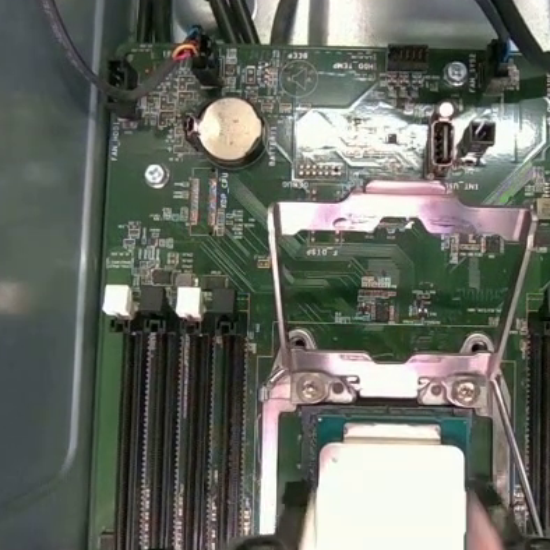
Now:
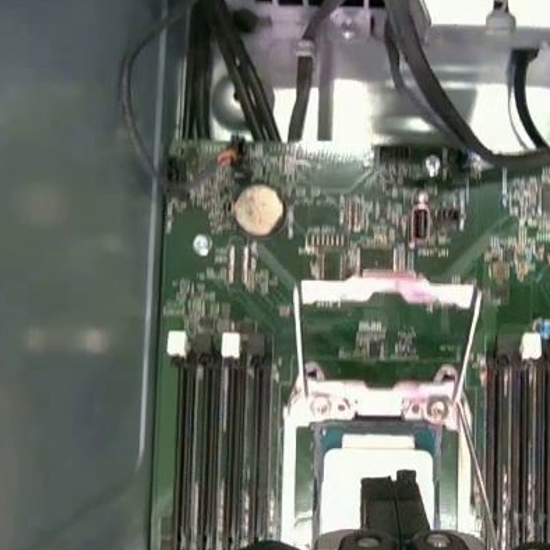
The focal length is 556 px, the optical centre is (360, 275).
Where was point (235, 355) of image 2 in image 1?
[194, 315]
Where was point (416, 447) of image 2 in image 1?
[442, 439]
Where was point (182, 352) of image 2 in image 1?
[123, 311]
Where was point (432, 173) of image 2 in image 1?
[456, 84]
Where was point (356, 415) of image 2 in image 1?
[358, 397]
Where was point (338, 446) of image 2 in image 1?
[337, 437]
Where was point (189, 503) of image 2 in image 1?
[137, 514]
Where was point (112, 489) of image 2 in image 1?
[20, 497]
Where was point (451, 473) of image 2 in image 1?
[485, 474]
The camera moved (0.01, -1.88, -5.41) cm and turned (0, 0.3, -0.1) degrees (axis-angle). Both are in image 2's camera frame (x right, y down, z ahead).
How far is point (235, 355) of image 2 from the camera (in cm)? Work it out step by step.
In image 1: (194, 315)
Lens distortion: small
Without the rotation = (194, 315) rotated by (0, -0.3, 0.1) degrees = (191, 315)
Parallax in x = 191 - 235 = -44 px
Pixels from centre = 191 - 360 = -169 px
Depth = (focal length · move right - pixels from centre · move ahead) / parallax = (556 · 0.01 - (-169) · (-5.41)) / (-44) = (5.56 - 914.29) / (-44) = -908.73 / (-44) = 20.7 cm
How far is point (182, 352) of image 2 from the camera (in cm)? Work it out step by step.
In image 1: (123, 311)
Lens distortion: small
Without the rotation = (123, 311) rotated by (0, -0.3, 0.1) degrees = (119, 311)
Parallax in x = 119 - 182 = -63 px
Pixels from centre = 119 - 360 = -241 px
Depth = (focal length · move right - pixels from centre · move ahead) / parallax = (556 · 0.01 - (-241) · (-5.41)) / (-63) = (5.56 - 1303.81) / (-63) = -1298.25 / (-63) = 20.6 cm
